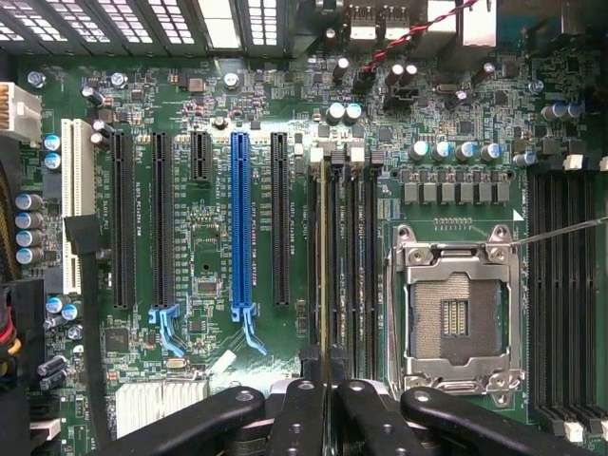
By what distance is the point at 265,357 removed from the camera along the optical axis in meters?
0.202

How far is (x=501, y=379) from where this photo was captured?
0.206 m

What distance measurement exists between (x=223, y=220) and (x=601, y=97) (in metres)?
0.226

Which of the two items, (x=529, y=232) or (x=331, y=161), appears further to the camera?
(x=529, y=232)

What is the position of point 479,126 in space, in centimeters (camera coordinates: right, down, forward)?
(10.0, -6.0, 21.0)

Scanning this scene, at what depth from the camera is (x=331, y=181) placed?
200 mm

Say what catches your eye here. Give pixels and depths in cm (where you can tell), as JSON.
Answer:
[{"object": "empty processor socket", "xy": [455, 313], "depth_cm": 20.7}, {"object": "ram", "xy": [323, 257]}]

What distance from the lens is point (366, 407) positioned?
0.321 feet

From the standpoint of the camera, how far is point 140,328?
19.8 centimetres

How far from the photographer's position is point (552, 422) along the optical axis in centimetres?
19.5

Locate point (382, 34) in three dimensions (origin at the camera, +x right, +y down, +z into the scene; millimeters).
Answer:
(41, -104, 194)

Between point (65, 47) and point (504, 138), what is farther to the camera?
point (504, 138)

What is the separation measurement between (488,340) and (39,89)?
27.8cm

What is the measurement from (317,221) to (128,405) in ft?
0.445

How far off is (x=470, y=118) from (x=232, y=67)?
136 mm

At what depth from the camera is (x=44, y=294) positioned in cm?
19.2

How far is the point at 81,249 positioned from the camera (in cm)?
17.5
